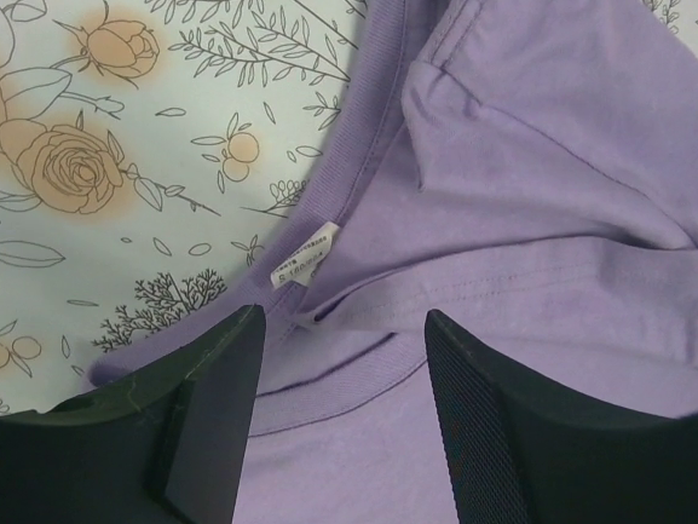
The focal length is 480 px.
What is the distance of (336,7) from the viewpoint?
151mm

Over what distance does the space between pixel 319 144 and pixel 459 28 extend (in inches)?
2.22

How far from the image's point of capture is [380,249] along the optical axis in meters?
0.171

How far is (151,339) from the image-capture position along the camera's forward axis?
0.532 feet

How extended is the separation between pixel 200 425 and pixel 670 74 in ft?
0.671

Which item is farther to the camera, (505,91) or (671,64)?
(671,64)

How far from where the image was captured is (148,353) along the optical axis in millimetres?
161

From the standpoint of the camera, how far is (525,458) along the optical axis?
0.063 meters

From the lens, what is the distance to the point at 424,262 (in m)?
0.178

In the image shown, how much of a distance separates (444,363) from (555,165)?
9.8cm

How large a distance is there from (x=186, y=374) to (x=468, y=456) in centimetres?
5.7

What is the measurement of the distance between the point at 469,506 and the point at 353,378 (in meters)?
0.100

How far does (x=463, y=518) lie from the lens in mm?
98

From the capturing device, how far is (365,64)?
0.512ft

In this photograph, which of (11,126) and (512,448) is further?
(11,126)

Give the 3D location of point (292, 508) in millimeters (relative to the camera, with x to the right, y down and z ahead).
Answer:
(-24, 104, 199)

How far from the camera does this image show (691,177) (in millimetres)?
214

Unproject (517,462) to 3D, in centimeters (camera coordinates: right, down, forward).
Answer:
(2.4, 2.8, 6.6)

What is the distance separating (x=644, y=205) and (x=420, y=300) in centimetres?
10.1

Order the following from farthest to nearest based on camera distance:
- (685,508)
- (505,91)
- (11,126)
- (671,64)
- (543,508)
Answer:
(671,64), (505,91), (11,126), (543,508), (685,508)

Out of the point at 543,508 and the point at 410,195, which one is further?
the point at 410,195

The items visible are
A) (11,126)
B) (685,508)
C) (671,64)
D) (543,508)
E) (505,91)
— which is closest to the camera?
(685,508)

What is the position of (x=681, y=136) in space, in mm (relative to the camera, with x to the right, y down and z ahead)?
(140, -53, 198)
